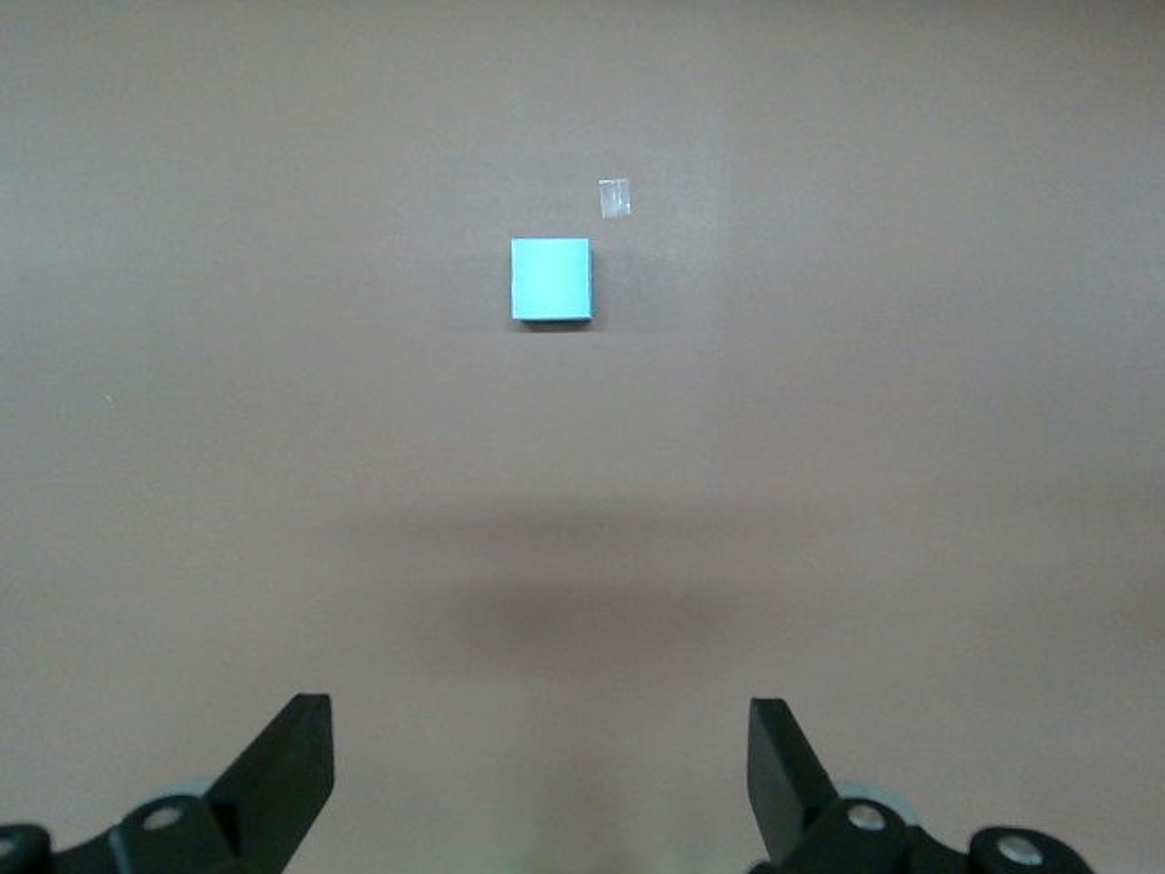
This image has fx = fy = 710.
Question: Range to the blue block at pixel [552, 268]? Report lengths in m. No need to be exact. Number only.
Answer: 0.55

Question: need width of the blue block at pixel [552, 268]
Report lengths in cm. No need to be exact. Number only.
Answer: 6

